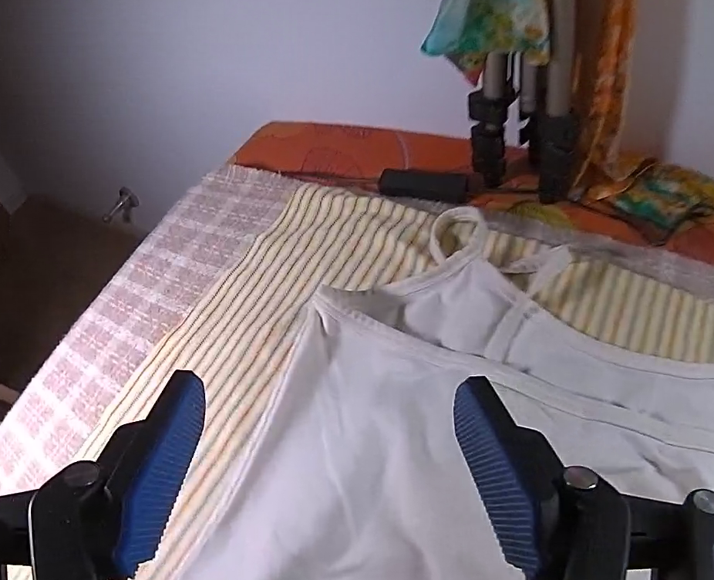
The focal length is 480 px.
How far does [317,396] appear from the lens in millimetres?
268

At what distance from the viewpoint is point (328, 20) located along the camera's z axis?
0.357 metres

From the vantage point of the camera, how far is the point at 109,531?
0.206ft

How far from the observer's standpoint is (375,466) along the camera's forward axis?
23.5 centimetres

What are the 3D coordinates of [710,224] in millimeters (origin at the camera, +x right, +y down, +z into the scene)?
(262, -43, 276)

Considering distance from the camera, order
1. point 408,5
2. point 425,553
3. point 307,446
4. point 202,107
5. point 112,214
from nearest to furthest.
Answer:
point 425,553 < point 307,446 < point 408,5 < point 202,107 < point 112,214

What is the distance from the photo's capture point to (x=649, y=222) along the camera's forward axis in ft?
0.941

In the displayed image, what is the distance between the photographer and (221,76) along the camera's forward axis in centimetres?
47.4

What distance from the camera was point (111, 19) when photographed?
1.553ft

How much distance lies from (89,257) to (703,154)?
1.154 m

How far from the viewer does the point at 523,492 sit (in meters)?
0.074

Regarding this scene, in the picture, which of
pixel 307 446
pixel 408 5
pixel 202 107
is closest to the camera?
pixel 307 446

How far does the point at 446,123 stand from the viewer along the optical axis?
0.391m

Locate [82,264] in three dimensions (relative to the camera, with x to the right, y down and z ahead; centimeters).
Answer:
(-65.1, -5.2, 99.4)

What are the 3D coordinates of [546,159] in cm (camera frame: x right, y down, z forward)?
(13.1, -8.7, 29.9)

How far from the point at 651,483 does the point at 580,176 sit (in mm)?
207

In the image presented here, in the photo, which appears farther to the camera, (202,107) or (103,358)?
(202,107)

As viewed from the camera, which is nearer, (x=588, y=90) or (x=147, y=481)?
(x=147, y=481)

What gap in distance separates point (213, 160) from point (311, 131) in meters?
0.223

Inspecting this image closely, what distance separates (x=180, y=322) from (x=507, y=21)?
293 mm

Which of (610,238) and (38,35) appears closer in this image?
(610,238)

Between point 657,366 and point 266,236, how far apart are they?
287 mm

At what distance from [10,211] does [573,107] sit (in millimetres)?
1599
